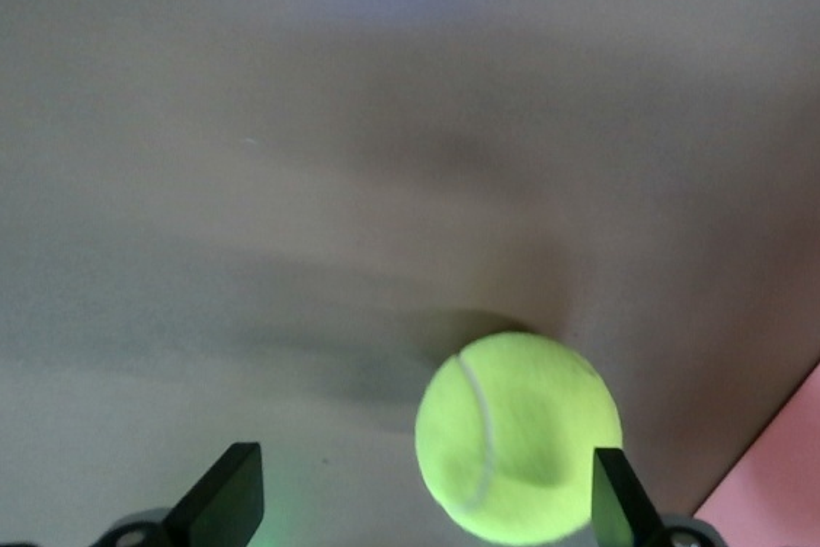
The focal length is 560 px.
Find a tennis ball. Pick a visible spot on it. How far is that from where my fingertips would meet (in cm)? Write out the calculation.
Where the fingertips would meet: pixel (431, 458), depth ~ 16.4 cm
Tennis ball: pixel (515, 415), depth ~ 16.9 cm
Forward = object depth - fingertip depth = 16.9 - 16.4 = 0.5 cm
Right of the fingertips ~ 2.5 cm
Down from the fingertips ~ -1.1 cm
Distance = sqrt(forward**2 + right**2 + down**2) = sqrt(0.5**2 + 2.5**2 + (-1.1)**2) = 2.8 cm
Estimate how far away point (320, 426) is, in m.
0.22
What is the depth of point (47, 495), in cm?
22.2
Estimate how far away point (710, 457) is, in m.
0.26
